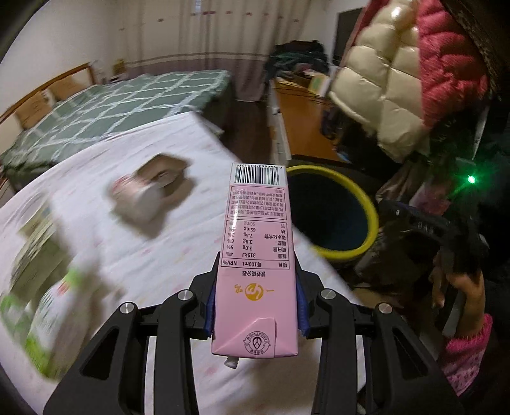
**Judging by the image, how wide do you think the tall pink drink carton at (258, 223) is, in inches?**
It measures about 1.4 inches.

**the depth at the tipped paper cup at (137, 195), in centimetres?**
Maybe 20.5 centimetres.

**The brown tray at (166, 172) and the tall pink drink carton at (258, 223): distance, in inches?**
That's roughly 8.5 inches.

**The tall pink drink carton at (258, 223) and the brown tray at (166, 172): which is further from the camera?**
It would be the brown tray.

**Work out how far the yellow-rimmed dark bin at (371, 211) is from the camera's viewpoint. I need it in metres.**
The yellow-rimmed dark bin at (371, 211) sits about 0.360 metres away.

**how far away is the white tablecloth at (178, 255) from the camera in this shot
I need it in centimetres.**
20.7 centimetres from the camera.

